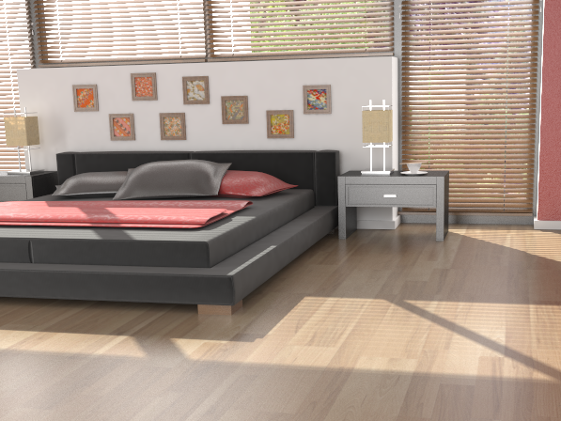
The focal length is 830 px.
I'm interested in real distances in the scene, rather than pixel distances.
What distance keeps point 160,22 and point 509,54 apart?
2.64 meters

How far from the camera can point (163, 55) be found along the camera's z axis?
6.54 meters

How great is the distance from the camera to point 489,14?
5828 mm

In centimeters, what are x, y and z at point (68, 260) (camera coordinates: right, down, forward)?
(-102, 25, 406)

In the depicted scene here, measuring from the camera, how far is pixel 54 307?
3.97 metres

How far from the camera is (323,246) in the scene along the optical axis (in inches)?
210

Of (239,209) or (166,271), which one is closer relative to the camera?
(166,271)

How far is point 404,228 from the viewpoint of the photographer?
5.94 meters

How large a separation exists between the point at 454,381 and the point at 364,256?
2235mm

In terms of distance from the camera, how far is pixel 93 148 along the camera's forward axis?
648 cm

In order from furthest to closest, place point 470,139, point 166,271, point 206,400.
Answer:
point 470,139 > point 166,271 > point 206,400

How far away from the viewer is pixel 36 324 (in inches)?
145

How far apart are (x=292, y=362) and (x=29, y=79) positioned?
170 inches

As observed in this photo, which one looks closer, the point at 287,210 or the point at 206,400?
the point at 206,400

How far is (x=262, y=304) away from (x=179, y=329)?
0.52 m

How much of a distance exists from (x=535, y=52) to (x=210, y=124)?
236cm

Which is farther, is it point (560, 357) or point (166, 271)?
point (166, 271)

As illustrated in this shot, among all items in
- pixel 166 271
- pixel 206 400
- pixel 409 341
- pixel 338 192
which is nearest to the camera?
pixel 206 400

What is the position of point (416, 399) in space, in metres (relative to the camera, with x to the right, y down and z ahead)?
(0.44, 0.61, 2.62)

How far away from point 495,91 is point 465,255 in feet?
4.97

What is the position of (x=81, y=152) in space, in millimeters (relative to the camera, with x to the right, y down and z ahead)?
(-1489, -428, 6345)

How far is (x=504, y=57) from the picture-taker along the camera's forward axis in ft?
19.3

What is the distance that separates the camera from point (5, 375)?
300 centimetres
